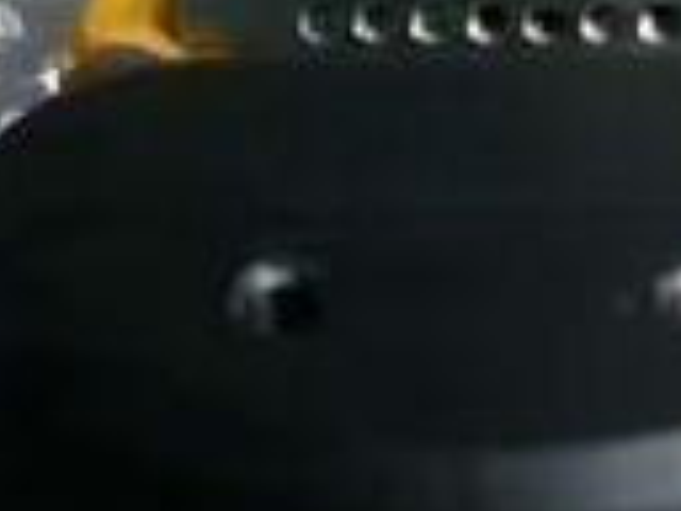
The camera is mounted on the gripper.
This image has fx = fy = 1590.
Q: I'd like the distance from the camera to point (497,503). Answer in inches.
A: 2.7
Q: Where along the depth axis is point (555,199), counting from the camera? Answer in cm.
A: 8.3
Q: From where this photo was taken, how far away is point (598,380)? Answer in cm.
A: 7.3
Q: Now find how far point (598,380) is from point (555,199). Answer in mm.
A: 14
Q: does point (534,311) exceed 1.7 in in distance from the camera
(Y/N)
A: Y
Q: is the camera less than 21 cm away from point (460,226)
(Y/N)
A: Y
